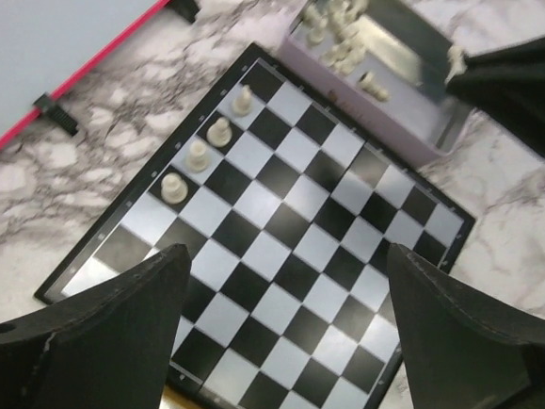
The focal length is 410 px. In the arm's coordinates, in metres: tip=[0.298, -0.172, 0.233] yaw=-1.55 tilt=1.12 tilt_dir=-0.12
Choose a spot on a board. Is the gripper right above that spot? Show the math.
Board: at (287, 221)
Where the gripper would land: (226, 277)
Gap right in the picture ≈ 0.050 m
Gap up in the picture ≈ 0.048 m
Picture right, in the arm's axes = (cos(yaw), sin(yaw)) = (cos(-1.55), sin(-1.55)) = (0.021, -1.000)
Picture up, in the arm's axes = (-sin(yaw), cos(yaw)) = (1.000, 0.021)
Move = gap right × picture right + gap up × picture up = 0.050 × (0.021, -1.000) + 0.048 × (1.000, 0.021) = (0.049, -0.049) m
Target = tip + move = (0.298, -0.172) + (0.049, -0.049) = (0.347, -0.221) m
Distance to move = √(0.049² + (-0.049)²) = 0.069 m
Lined up (within 0.02 m)? 0.069 ≥ 0.02, so no
